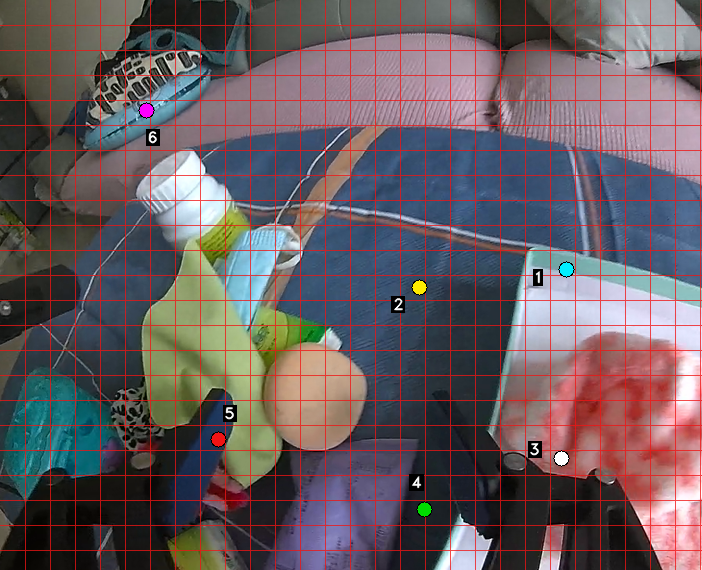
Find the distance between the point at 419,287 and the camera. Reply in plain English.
Somewhere near 194 mm.
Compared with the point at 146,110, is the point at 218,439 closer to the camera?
Yes.
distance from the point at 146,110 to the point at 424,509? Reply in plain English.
Around 976 mm, point to point.
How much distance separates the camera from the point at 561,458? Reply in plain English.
The point at 561,458 sits about 100 mm away.
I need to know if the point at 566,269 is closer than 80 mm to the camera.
No.
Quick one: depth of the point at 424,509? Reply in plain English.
Around 121 mm.
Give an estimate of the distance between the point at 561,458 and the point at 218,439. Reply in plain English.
Estimated: 126 mm.
